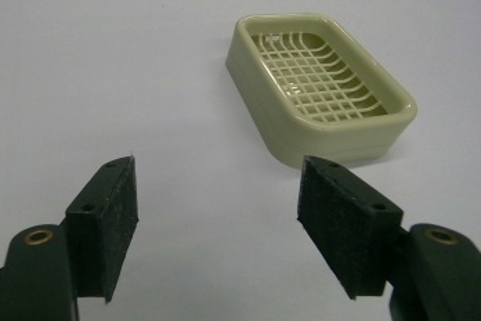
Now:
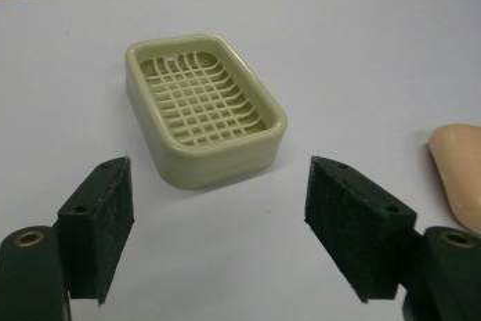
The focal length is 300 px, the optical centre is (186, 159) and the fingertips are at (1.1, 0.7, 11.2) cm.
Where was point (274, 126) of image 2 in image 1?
[398, 111]
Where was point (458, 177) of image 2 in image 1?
out of view
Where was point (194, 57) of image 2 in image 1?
[299, 38]
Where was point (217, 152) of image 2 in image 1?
[339, 131]
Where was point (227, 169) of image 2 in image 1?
[344, 151]
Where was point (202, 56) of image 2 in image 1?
[307, 37]
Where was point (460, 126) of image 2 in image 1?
out of view
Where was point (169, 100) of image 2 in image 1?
[279, 76]
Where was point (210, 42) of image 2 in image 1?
[319, 22]
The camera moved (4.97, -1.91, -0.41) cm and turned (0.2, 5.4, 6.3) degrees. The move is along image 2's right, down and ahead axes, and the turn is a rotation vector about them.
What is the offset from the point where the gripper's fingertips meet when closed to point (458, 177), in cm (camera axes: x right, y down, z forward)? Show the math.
Same point in image 1: out of view, so can't triangulate
Estimated depth ≈ 18.8 cm
Right of the camera ≈ 17.2 cm
Down from the camera ≈ 1.1 cm
From the fingertips = (right, down, depth) - fingertips = (17.2, 1.1, 18.8) - (1.1, 0.7, 11.2) = (16.1, 0.4, 7.6) cm
Would the fingertips close on that exact spot? no
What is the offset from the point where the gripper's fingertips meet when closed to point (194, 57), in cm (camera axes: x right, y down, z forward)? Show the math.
Same point in image 1: (299, 38)
Lens distortion: small
With the camera's turn undone = (299, 38) rotated by (-0.2, -5.4, -6.3) degrees = (254, 33)
Parallax in x = 254 - 194 = 60 px
Pixels from centre = 254 - 186 = 68 px
Depth = (focal length × move right - pixels from centre × move ahead) / parallax = (300 × 4.97 - 68 × (-0.41)) / 60 = (1491 - (-27.88)) / 60 = 1518.88 / 60 = 25.3 cm
Right of the camera = (x - centre x) × depth / focal length = (194 - 186) × 25.3 / 300 = 0.7 cm
Down from the camera = (y - centre y) × depth / focal length = (57 - 159) × 25.3 / 300 = -8.6 cm
From the fingertips = (right, down, depth) - fingertips = (0.7, -8.6, 25.3) - (1.1, 0.7, 11.2) = (-0.4, -9.3, 14.1) cm
Would the fingertips close on that exact spot? no
